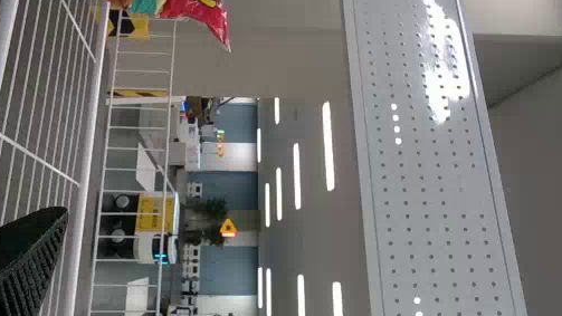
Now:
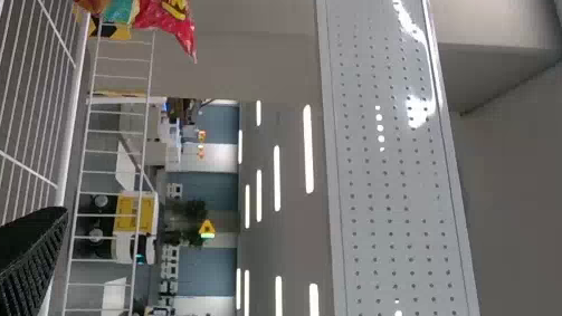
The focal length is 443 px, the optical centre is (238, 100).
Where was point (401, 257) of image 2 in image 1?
[440, 254]
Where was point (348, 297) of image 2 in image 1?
[384, 297]
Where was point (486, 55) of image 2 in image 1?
[513, 45]
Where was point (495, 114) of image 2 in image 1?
[523, 106]
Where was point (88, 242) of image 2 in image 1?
[111, 242]
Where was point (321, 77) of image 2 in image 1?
[349, 67]
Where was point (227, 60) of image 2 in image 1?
[246, 57]
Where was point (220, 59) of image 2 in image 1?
[239, 56]
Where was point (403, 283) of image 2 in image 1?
[443, 281]
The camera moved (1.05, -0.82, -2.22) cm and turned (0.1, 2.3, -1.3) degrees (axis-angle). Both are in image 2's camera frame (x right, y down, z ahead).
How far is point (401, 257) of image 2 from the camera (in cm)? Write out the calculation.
Same point in image 1: (440, 254)
Lens distortion: small
With the camera's turn undone = (440, 254) rotated by (-0.1, -2.3, 1.3) degrees = (416, 257)
Disparity in x = 416 - 401 = 15 px
Pixels from centre = 416 - 238 = 178 px
Depth = (focal length * move right - pixels from centre * move ahead) / disparity = (443 * 1.05 - 178 * (-2.22)) / 15 = (465.15 - (-395.16)) / 15 = 860.31 / 15 = 57.4 cm
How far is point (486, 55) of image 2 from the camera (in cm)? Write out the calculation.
Same point in image 1: (513, 45)
Lens distortion: small
With the camera's turn undone = (513, 45) rotated by (-0.1, -2.3, 1.3) degrees = (490, 53)
Disparity in x = 490 - 486 = 4 px, too small to triangulate
Estimated depth ~ 196.5 cm
